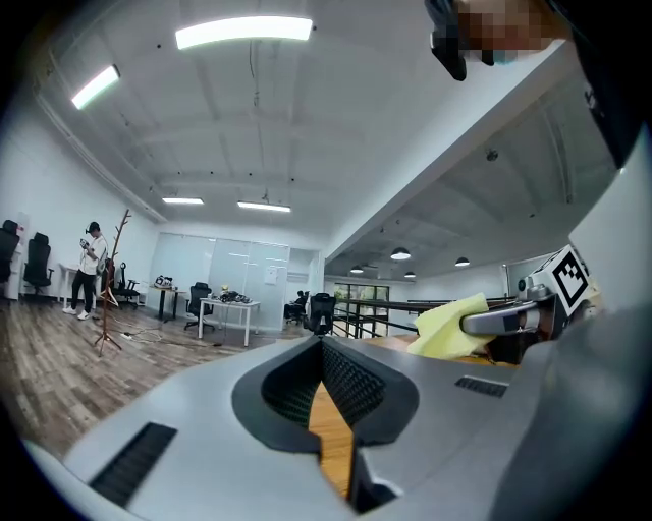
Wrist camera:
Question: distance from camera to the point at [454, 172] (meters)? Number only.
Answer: 2.50

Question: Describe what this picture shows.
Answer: A wide-angle view from a gripper shows an office-like room with a wooden floor, desks, black chairs, a standing person and a second gripper with a yellow cloth.

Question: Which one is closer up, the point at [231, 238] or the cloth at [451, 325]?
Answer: cloth at [451, 325]

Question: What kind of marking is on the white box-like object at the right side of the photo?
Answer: It has a black and white square marker pattern on it.

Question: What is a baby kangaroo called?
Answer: A joey

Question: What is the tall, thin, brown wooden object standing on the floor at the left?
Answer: It looks like a wooden coat stand.

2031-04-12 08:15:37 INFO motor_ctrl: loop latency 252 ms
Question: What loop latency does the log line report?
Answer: The log line reports a loop latency of 252 ms.

